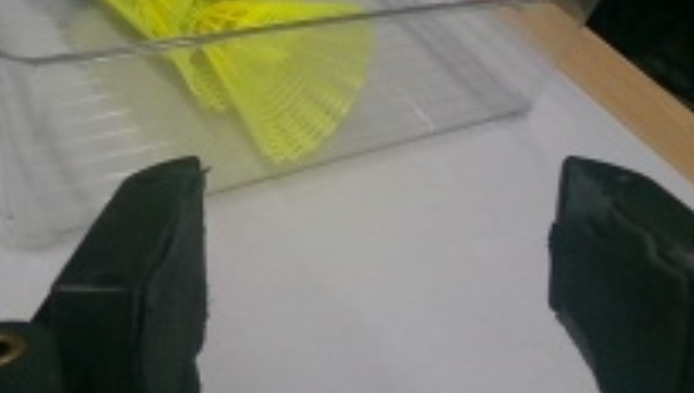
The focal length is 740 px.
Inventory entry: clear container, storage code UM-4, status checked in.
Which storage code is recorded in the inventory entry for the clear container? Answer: Storage code UM-4.
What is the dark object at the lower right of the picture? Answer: It is one of the gripper's jaws.
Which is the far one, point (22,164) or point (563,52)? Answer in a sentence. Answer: Of point (22,164) and point (563,52), the one sitting further away is point (563,52).
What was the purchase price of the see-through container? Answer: The photo cannot show its price.
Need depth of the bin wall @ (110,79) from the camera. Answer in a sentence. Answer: The distance between the camera and the bin wall @ (110,79) comes out to 200 millimetres.
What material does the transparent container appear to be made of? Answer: It appears to be made of clear plastic.
